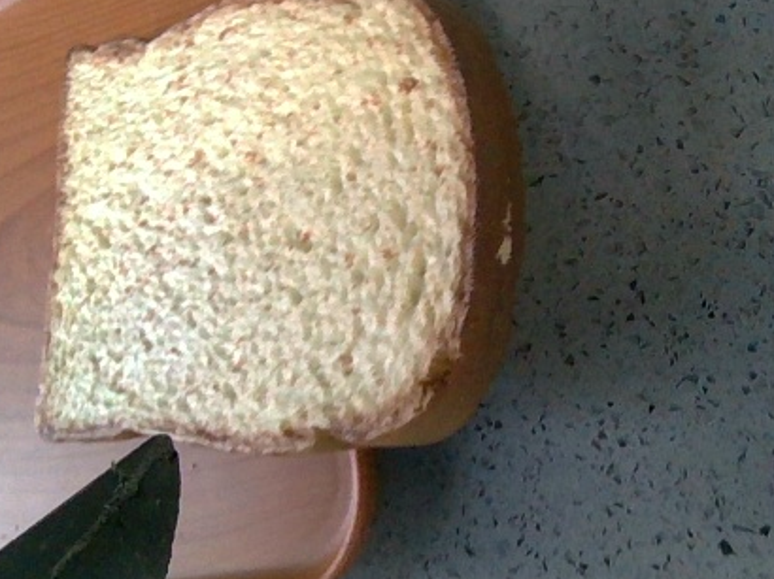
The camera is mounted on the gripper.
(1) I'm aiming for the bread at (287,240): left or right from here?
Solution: Left.
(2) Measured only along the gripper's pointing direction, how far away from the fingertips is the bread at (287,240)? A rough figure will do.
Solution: 0.07 m or so.
